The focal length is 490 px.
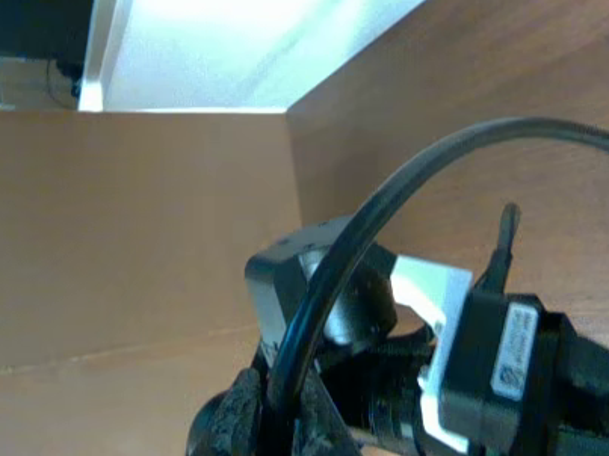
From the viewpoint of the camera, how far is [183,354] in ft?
2.662

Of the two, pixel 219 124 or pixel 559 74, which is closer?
pixel 559 74

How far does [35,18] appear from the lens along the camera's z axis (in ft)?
2.218

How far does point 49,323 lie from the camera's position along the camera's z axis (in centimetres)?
71.9

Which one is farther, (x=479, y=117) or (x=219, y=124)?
(x=219, y=124)

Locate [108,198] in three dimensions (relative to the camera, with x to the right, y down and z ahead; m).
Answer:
(-0.324, -0.049, 0.789)

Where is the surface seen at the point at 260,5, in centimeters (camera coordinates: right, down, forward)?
(-5.5, -27.8, 60.5)

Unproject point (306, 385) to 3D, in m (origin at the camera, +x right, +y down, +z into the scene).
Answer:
(0.000, 0.027, 0.083)

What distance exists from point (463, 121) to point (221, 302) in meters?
0.495

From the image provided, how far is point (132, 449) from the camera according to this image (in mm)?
748

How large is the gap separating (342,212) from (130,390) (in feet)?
1.472

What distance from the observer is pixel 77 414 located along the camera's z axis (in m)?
0.720

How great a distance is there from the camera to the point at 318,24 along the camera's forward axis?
0.674m

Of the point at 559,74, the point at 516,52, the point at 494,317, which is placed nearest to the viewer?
the point at 494,317

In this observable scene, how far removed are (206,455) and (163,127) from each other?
33.75 inches

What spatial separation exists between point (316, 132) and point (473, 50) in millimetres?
358

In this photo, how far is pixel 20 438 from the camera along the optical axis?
0.680m

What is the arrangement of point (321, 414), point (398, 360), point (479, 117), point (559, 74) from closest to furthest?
point (321, 414) → point (398, 360) → point (559, 74) → point (479, 117)

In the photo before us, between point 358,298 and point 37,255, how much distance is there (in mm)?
645

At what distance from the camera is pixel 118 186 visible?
2.627ft

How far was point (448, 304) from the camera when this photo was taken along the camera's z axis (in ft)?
0.585

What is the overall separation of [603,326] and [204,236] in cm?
60.9

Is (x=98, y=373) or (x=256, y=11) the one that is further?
(x=98, y=373)
